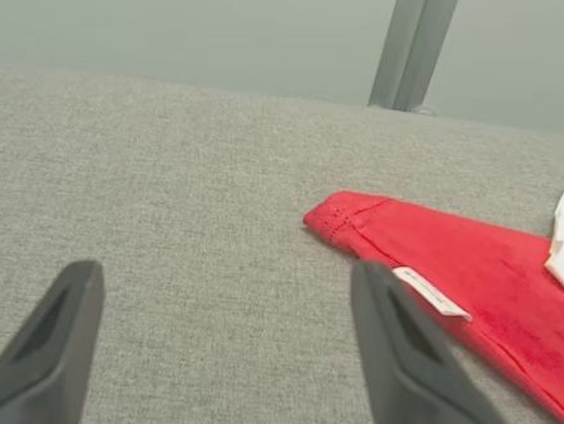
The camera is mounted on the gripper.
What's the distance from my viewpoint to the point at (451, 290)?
approximately 24.9 cm
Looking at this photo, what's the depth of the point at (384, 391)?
approximately 8.7 cm
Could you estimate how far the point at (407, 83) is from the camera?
approximately 77.6 cm
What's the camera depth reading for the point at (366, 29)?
approximately 72.7 cm
